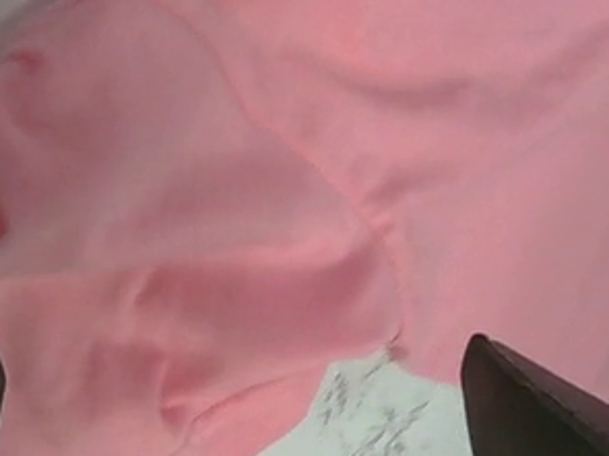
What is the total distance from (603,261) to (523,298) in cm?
6.5

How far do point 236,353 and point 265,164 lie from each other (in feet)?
0.195

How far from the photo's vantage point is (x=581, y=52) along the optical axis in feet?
1.094

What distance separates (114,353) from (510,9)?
0.604ft

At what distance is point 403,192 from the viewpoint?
0.282 m

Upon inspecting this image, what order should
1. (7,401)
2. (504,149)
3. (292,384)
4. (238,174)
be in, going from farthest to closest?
(504,149)
(292,384)
(238,174)
(7,401)

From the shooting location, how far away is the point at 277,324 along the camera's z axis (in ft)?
0.840

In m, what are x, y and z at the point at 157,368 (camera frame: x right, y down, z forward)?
(-0.042, 0.040, 0.229)

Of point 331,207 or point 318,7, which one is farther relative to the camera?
point 331,207

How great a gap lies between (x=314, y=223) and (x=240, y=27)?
6.8 centimetres

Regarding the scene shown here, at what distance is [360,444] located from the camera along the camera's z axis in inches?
11.99

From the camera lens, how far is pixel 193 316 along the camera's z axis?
0.762ft

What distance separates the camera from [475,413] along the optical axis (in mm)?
144

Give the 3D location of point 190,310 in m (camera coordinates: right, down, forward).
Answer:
(-0.033, 0.024, 0.231)

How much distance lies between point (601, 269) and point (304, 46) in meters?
0.228

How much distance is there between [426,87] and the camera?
0.276 metres

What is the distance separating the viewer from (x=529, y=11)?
303 millimetres

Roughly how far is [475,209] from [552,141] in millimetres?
51

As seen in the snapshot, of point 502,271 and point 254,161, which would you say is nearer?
point 254,161

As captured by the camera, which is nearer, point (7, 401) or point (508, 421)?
point (508, 421)

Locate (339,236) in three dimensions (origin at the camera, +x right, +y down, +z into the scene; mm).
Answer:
(11, 3, 265)

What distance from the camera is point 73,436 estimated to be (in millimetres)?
215

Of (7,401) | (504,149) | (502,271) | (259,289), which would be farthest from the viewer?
(502,271)
